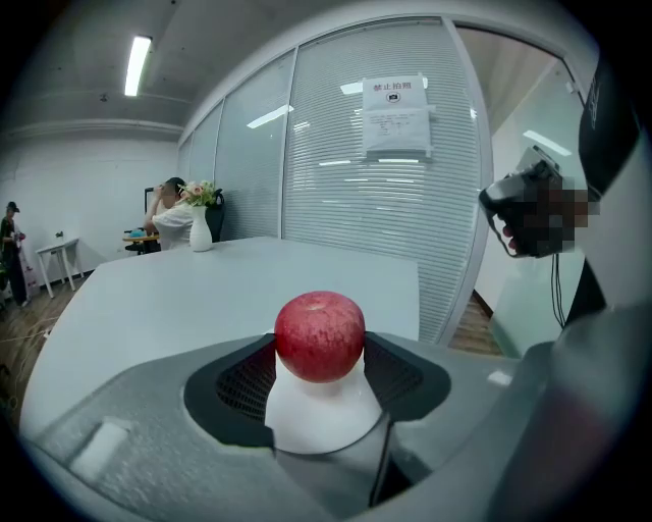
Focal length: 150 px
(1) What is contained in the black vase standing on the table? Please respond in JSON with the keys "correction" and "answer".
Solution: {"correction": "The vase is white, not black.", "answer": "flowers"}
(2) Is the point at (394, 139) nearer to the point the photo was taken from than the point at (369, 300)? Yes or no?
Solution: no
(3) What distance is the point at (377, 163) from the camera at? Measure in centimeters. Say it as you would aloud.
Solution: sixty-seven centimetres
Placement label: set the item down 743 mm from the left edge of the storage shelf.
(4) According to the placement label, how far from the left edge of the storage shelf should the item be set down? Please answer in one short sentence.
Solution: The item should be set down 743 mm from the left edge of the storage shelf.
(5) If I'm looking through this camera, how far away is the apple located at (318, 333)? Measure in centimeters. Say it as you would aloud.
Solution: eight centimetres
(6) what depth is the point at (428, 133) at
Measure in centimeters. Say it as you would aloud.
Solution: fifty-one centimetres
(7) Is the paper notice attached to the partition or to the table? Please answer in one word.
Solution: Partition
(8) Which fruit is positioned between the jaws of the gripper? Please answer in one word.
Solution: Apple
